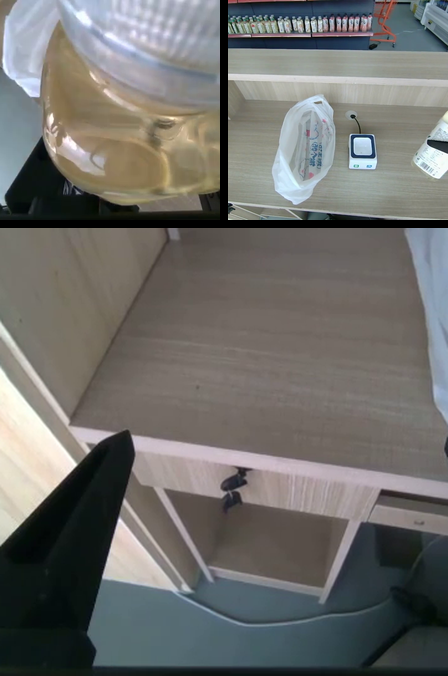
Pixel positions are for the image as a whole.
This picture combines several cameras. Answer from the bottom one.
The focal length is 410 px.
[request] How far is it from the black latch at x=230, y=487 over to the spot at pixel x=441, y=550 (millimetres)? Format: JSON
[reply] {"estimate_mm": 814}
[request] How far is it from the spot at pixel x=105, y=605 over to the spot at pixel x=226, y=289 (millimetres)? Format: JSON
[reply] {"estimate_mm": 844}
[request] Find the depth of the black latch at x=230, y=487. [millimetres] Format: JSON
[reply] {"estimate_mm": 422}
